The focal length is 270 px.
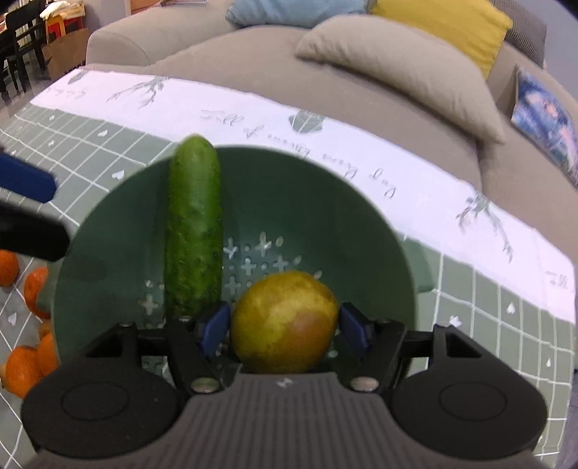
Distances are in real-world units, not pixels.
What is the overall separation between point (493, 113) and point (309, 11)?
23.37 inches

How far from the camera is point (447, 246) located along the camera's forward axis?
259 mm

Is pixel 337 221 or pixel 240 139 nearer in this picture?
pixel 337 221

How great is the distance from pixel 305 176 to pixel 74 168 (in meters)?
0.289

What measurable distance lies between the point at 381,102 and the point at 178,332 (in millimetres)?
461

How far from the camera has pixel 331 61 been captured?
43.7 centimetres

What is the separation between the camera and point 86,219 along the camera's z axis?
12.7 cm

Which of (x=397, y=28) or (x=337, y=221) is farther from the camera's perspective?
(x=397, y=28)

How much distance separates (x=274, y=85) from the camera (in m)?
0.393

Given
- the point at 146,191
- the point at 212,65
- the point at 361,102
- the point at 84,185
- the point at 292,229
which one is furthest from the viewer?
the point at 212,65

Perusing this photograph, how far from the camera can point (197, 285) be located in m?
0.145

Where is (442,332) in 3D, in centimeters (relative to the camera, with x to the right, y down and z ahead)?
(5.4, 3.1, 7.9)

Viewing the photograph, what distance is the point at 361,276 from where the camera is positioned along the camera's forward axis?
0.554 ft

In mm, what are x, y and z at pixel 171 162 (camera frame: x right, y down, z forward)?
(-71, -49, 151)

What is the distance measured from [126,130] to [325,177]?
0.291 m

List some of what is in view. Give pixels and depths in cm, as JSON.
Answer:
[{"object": "yellow pear", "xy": [285, 321], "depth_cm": 11.9}, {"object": "colander", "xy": [324, 188], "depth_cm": 17.6}]

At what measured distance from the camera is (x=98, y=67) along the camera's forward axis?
1.452ft

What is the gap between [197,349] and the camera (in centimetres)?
7.3
